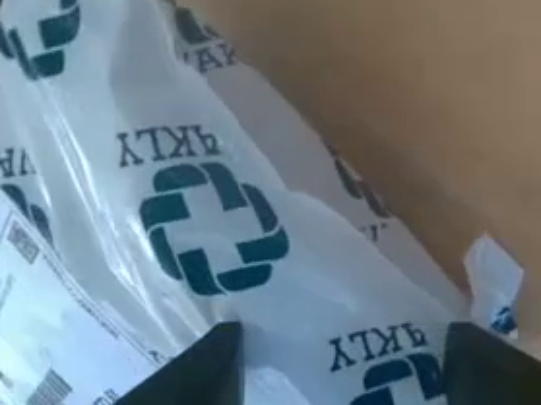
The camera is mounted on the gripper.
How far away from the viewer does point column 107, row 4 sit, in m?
About 0.107 meters.
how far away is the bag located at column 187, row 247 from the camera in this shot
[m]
About 0.103 meters.
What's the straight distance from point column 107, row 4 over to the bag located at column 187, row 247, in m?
About 0.042 meters.
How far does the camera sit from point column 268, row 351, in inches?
About 4.0 inches.
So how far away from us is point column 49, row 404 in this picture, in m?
About 0.133 meters.
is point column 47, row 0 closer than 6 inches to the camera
Yes.
